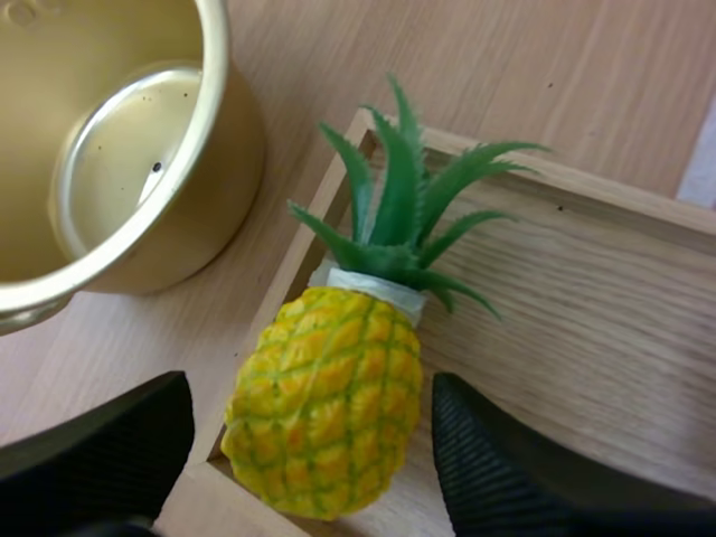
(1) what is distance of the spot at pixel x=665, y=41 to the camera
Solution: 17 cm
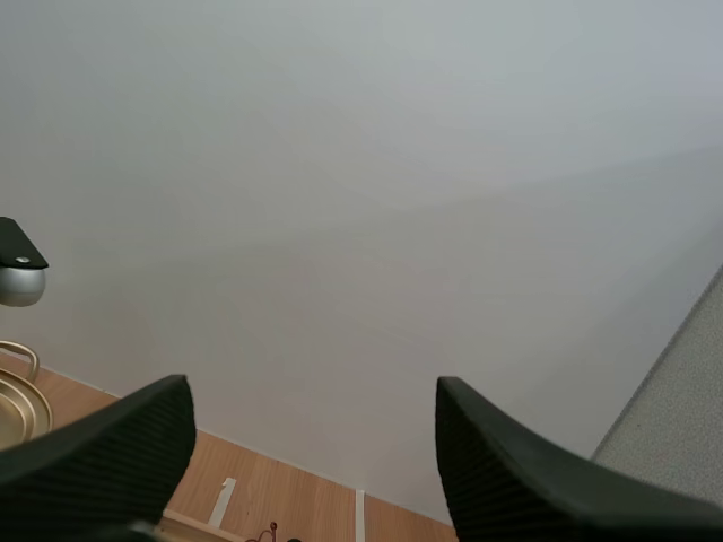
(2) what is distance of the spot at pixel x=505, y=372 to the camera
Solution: 54 cm
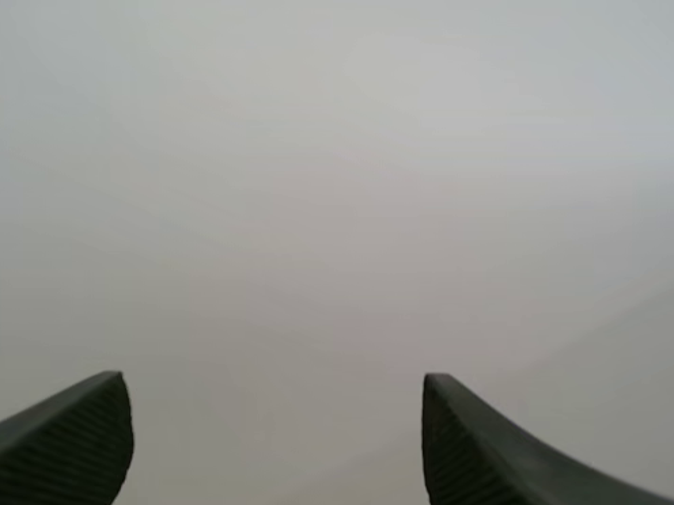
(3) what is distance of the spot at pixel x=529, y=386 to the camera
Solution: 41 cm
